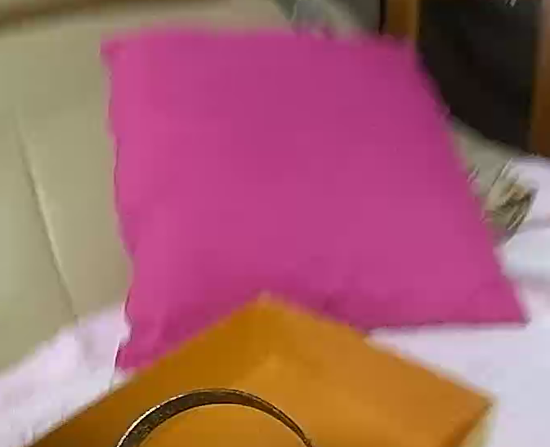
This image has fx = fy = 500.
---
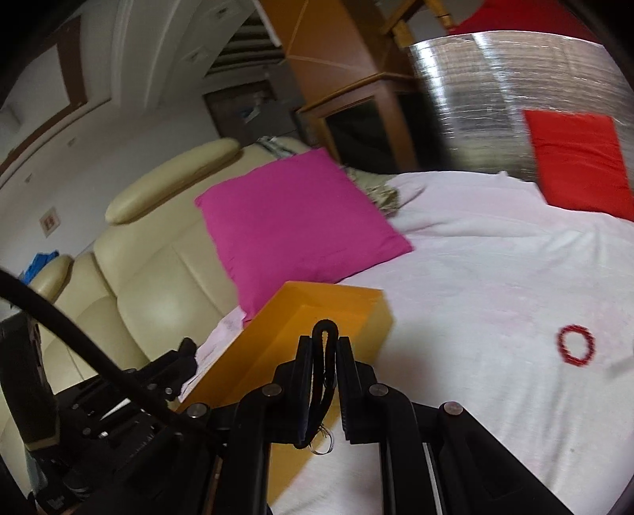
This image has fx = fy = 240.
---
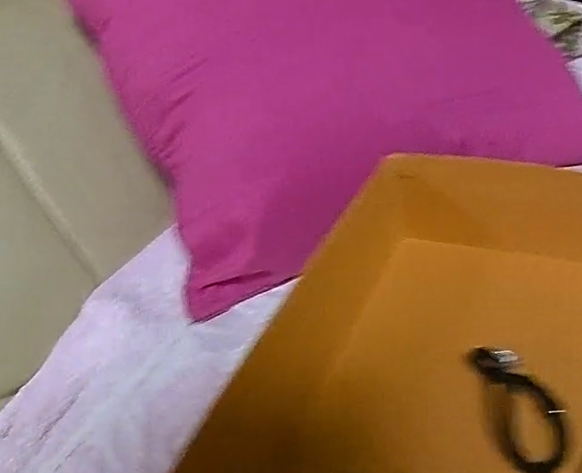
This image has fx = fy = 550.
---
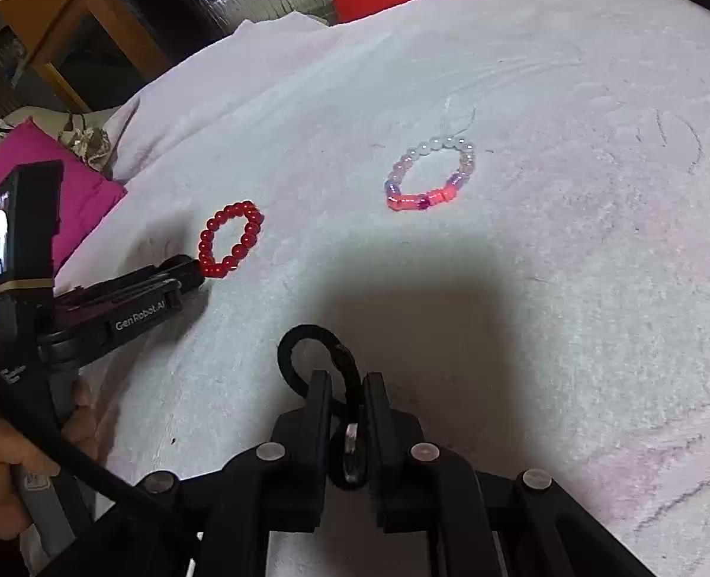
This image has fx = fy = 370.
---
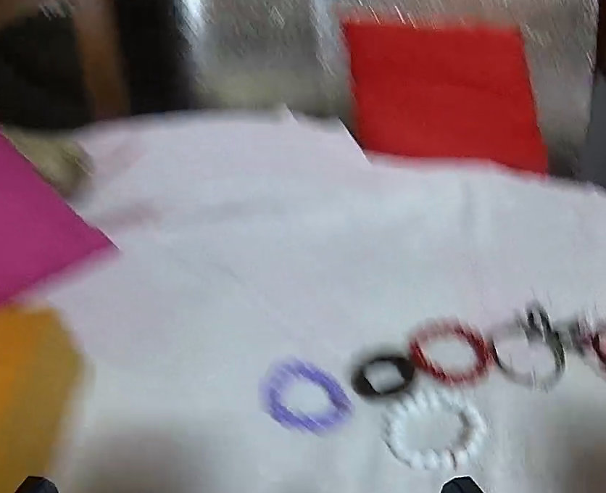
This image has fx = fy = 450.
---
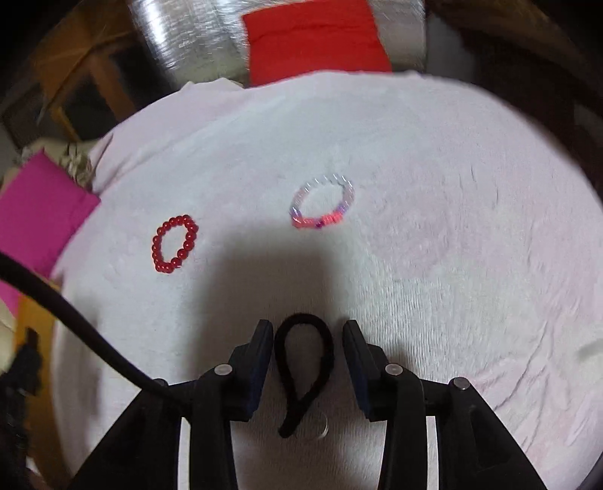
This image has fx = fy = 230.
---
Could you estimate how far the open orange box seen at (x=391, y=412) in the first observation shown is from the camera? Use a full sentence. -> Along the camera's viewing axis, the open orange box seen at (x=391, y=412) in the first observation shown is 31.5 cm out.
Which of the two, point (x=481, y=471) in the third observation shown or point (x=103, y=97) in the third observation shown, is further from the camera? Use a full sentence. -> Between point (x=481, y=471) in the third observation shown and point (x=103, y=97) in the third observation shown, the greater distance from the camera belongs to point (x=103, y=97) in the third observation shown.
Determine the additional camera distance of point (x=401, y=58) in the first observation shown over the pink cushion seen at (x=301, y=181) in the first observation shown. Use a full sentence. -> Subtracting the depth of the pink cushion seen at (x=301, y=181) in the first observation shown from that of point (x=401, y=58) in the first observation shown gives 15.6 cm.
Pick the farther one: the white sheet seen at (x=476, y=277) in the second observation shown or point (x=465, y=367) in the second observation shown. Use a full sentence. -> Of the white sheet seen at (x=476, y=277) in the second observation shown and point (x=465, y=367) in the second observation shown, the more remote from the camera is the white sheet seen at (x=476, y=277) in the second observation shown.
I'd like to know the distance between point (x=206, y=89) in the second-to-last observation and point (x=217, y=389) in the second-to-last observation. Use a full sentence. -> Measured in 3D, the distance from point (x=206, y=89) in the second-to-last observation to point (x=217, y=389) in the second-to-last observation is 90.3 cm.
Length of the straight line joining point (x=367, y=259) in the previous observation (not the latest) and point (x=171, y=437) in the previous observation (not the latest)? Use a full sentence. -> The actual distance between point (x=367, y=259) in the previous observation (not the latest) and point (x=171, y=437) in the previous observation (not the latest) is close to 26.0 cm.
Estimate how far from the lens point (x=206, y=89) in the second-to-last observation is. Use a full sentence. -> Along the camera's viewing axis, point (x=206, y=89) in the second-to-last observation is 102.7 cm out.
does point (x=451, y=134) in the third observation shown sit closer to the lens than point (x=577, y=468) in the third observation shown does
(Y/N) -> N
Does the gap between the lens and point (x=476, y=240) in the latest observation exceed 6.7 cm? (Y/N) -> Y
